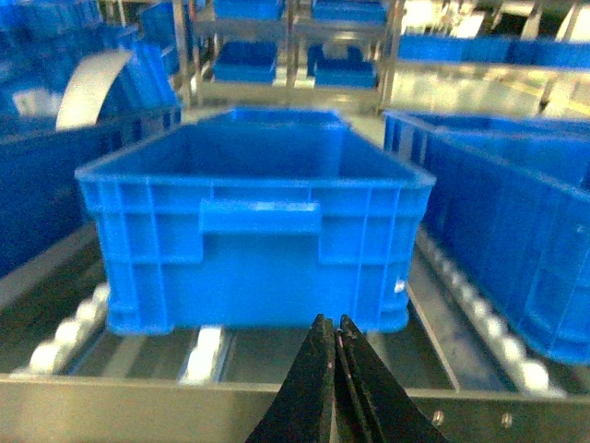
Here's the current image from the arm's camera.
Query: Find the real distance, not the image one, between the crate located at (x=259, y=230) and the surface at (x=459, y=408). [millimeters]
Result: roughly 218mm
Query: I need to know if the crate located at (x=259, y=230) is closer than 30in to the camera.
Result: yes
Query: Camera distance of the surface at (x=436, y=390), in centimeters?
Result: roughly 29.9cm
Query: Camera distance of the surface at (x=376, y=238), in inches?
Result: roughly 13.5in
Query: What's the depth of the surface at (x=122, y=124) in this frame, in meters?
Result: roughly 0.711m
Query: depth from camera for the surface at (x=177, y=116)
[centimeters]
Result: roughly 106.1cm
